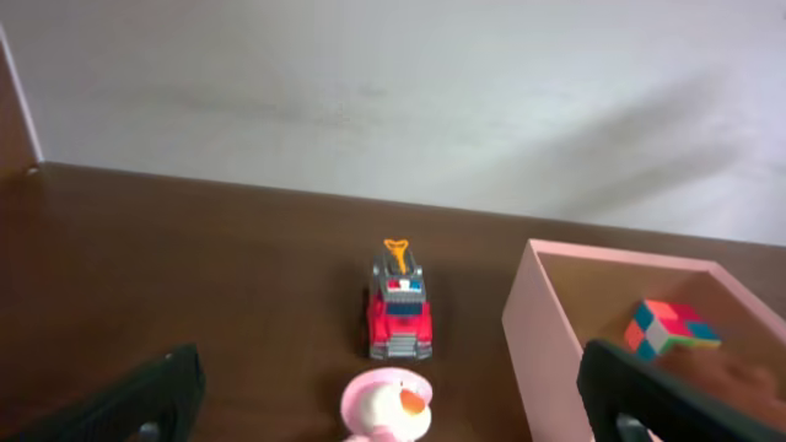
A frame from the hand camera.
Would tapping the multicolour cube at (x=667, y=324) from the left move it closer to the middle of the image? no
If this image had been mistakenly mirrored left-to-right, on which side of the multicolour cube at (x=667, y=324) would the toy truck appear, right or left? right
